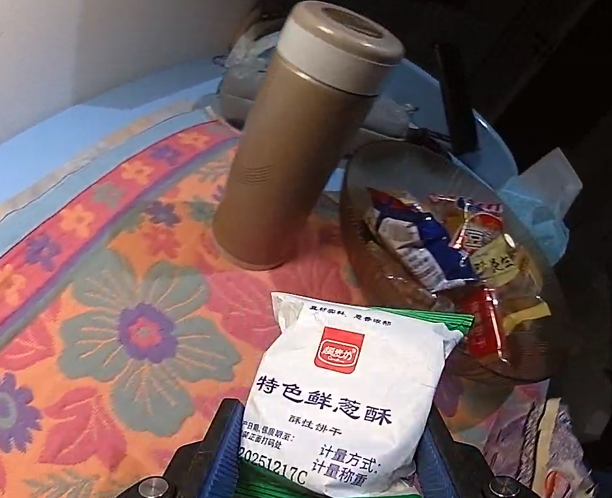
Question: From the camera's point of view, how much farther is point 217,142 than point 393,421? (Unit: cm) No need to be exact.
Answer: 30 cm farther.

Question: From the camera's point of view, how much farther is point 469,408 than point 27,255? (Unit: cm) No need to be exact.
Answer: 7 cm farther.

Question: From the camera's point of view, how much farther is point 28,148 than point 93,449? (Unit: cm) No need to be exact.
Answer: 12 cm farther.

